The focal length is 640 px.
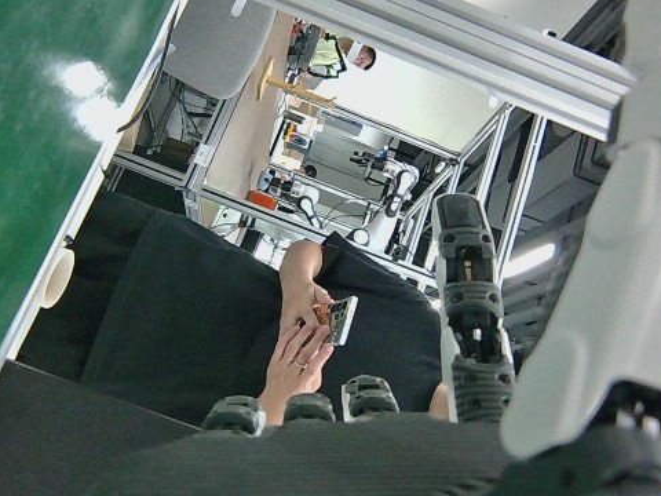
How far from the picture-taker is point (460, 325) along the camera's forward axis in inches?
7.54

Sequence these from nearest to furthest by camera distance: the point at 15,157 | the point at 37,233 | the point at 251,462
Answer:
the point at 251,462 < the point at 15,157 < the point at 37,233

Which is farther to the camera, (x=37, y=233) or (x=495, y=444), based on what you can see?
(x=37, y=233)

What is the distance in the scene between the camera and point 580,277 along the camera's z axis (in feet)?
0.252

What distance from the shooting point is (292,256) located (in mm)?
1276

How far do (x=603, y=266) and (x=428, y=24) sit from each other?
514mm

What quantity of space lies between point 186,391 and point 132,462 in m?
1.063

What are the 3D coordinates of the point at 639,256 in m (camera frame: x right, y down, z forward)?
(0.035, 0.001, 0.072)

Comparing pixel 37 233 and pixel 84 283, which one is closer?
pixel 37 233

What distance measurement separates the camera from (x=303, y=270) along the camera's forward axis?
4.028 feet

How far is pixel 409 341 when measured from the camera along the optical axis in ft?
4.240

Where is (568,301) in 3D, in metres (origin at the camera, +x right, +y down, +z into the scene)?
(0.029, 0.006, 0.077)

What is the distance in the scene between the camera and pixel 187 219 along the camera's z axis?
122.0cm

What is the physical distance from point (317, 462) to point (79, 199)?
0.733ft

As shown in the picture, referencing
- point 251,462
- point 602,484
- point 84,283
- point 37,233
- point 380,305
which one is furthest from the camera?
point 380,305

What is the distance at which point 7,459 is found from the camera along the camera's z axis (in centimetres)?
54.2

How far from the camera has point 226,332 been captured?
1149 millimetres

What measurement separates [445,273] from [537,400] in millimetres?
124

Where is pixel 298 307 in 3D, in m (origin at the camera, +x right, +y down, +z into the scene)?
(-0.056, 0.104, 1.104)

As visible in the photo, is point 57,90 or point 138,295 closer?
point 57,90

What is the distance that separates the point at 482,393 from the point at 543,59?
456mm

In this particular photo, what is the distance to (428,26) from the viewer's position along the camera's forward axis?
21.53 inches
